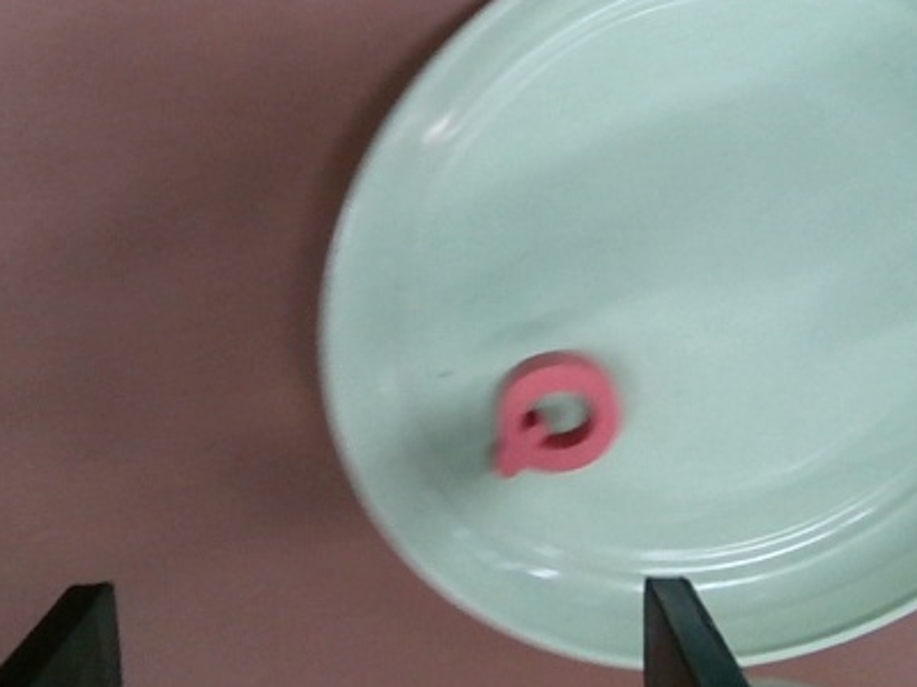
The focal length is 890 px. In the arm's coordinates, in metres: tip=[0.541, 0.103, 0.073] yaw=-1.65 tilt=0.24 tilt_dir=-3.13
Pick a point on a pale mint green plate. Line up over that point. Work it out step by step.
Pale mint green plate: pixel (805, 152)
Where the gripper would land: (387, 433)
Error right in the image ≈ 0.103 m
Error up in the image ≈ 0.064 m
Image right, in the arm's axes = (cos(yaw), sin(yaw)) = (cos(-1.65), sin(-1.65)) = (-0.079, -0.997)
Image up, in the arm's axes = (-sin(yaw), cos(yaw)) = (0.997, -0.079)
Move = error right × image right + error up × image up = 0.103 × (-0.079, -0.997) + 0.064 × (0.997, -0.079) = (0.056, -0.108) m
New position = tip + move = (0.541, 0.103) + (0.056, -0.108) = (0.597, -0.005) m
Length of the move = √(0.056² + (-0.108)²) = 0.122 m
Lined up already (within 0.02 m)? 0.122 ≥ 0.02, so no
